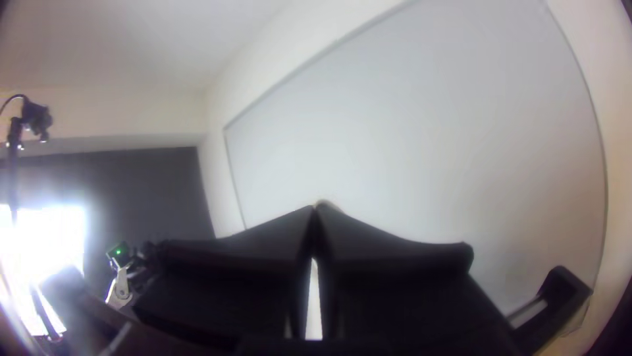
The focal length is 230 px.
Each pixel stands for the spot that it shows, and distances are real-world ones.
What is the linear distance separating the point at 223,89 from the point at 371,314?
1577 mm

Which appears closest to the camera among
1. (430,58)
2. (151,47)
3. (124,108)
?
(430,58)

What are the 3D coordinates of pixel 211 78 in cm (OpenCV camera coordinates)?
(-74.4, -51.2, 142.5)

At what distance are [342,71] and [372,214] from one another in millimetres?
564

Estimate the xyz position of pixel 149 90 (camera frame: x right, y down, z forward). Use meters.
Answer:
(-1.164, -0.421, 1.221)

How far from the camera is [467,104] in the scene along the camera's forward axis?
0.581 meters

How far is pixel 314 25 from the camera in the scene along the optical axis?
0.894m

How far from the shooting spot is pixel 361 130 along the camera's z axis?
82.4 cm

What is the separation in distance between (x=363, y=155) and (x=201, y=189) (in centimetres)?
151.9

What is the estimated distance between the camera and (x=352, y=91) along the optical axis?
2.725 ft

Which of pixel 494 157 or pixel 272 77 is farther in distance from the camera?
pixel 272 77

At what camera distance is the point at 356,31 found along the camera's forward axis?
0.783 metres

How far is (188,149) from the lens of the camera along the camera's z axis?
172.3cm

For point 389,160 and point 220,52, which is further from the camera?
point 220,52

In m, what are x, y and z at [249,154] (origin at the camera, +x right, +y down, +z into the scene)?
(-0.393, 0.021, 1.280)

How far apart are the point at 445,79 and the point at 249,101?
1.003m

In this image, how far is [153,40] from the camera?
0.846 meters

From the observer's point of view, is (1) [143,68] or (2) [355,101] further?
(1) [143,68]

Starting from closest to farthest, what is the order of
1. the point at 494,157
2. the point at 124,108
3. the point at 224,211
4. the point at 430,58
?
1. the point at 494,157
2. the point at 430,58
3. the point at 124,108
4. the point at 224,211

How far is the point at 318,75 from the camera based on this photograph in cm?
92.1

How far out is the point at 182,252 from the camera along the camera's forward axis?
0.122ft

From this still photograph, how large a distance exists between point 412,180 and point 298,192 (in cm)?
53.6

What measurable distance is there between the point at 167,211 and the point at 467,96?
200.1cm
